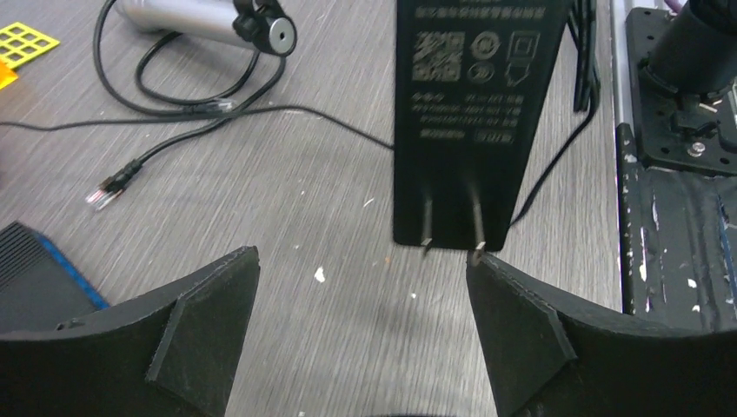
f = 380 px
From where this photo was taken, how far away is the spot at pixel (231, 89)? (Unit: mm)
339 millimetres.
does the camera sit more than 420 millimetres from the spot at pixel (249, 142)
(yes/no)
No.
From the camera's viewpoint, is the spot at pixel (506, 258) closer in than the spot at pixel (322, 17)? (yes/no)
Yes.
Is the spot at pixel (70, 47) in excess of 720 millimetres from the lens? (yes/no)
No.
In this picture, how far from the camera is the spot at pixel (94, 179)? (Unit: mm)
297 millimetres.
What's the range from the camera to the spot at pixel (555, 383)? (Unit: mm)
79 millimetres.
